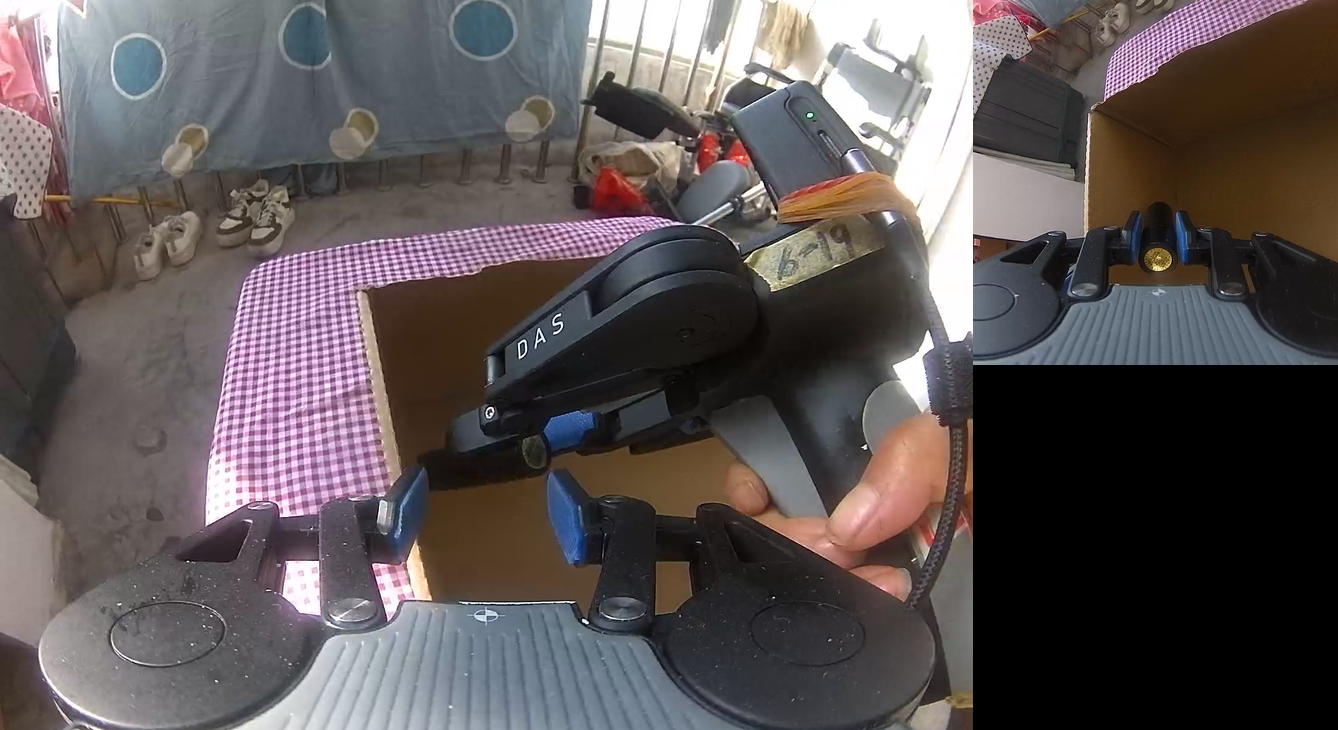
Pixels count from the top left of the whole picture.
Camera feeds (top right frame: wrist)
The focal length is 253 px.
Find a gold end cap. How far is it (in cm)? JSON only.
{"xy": [1158, 259], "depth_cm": 10.3}
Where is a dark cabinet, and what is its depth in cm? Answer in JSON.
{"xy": [1026, 115], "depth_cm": 96.3}
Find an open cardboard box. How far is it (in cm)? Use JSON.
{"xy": [1296, 163], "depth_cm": 18.2}
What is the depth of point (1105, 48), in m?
1.32
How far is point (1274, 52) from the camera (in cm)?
13.5
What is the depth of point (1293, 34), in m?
0.12
